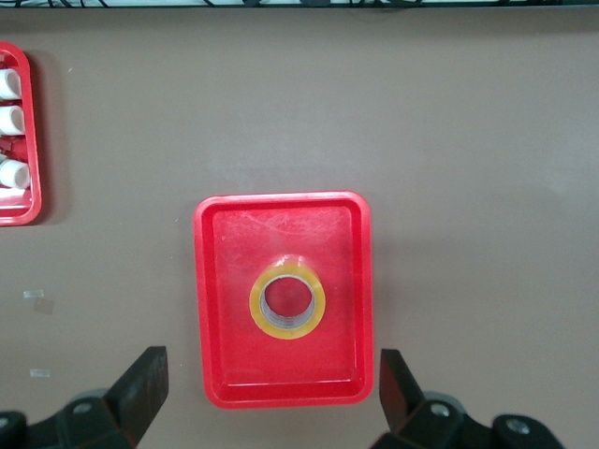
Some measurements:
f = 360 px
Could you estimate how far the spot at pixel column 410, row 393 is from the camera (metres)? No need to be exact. About 0.11 m.
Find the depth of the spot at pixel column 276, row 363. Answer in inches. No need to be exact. About 23 in.
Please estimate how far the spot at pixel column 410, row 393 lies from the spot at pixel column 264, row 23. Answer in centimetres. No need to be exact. About 57 cm.
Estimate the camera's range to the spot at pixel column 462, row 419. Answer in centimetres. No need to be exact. About 10 cm.
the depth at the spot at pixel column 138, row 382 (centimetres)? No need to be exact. About 12 cm.
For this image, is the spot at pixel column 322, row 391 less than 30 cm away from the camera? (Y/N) N.
